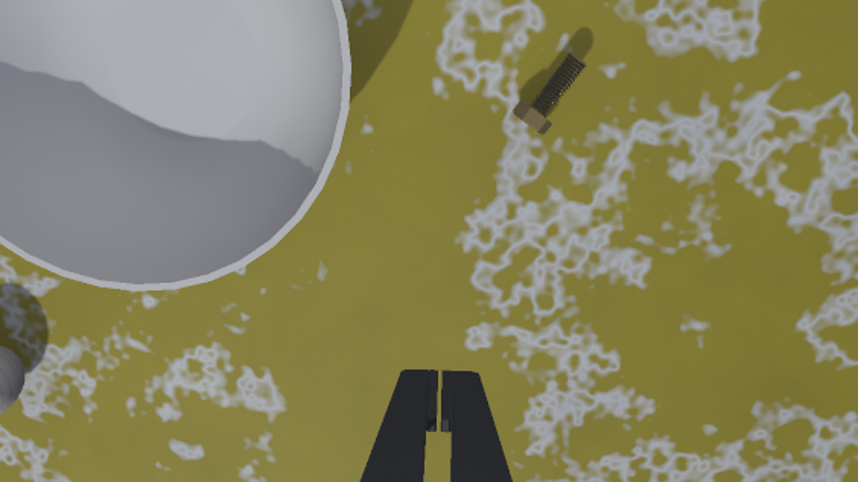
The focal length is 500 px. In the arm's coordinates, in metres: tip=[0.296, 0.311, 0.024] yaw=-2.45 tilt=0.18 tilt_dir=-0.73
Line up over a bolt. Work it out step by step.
Bolt: pixel (549, 95)
Spot straight below the gripper: (450, 225)
Offset right in the picture: about 0.042 m
Offset up in the picture: about 0.065 m
Picture right, in the arm's axes = (cos(yaw), sin(yaw)) = (cos(-2.45), sin(-2.45)) = (-0.770, -0.638)
Picture up, in the arm's axes = (-sin(yaw), cos(yaw)) = (0.638, -0.770)
Move = offset right * picture right + offset up * picture up = 0.042 * (-0.770, -0.638) + 0.065 * (0.638, -0.770) = (0.009, -0.077) m
Goal = tip + move = (0.296, 0.311) + (0.009, -0.077) = (0.305, 0.234) m
Distance to move = sqrt(0.009^2 + (-0.077)^2) = 0.078 m
Lined up before moving (within 0.02 m)? 0.078 >= 0.02, so no
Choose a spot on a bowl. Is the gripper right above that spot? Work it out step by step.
Bowl: pixel (134, 46)
Spot straight below the gripper: (450, 225)
Offset right in the picture: about -0.148 m
Offset up in the picture: about 0.083 m
Picture right, in the arm's axes = (cos(yaw), sin(yaw)) = (cos(-2.45), sin(-2.45)) = (-0.770, -0.638)
Picture up, in the arm's axes = (-sin(yaw), cos(yaw)) = (0.638, -0.770)
Move = offset right * picture right + offset up * picture up = -0.148 * (-0.770, -0.638) + 0.083 * (0.638, -0.770) = (0.167, 0.031) m
Goal = tip + move = (0.296, 0.311) + (0.167, 0.031) = (0.463, 0.342) m
Distance to move = sqrt(0.167^2 + 0.031^2) = 0.170 m
Lined up (within 0.02 m)? 0.170 >= 0.02, so no
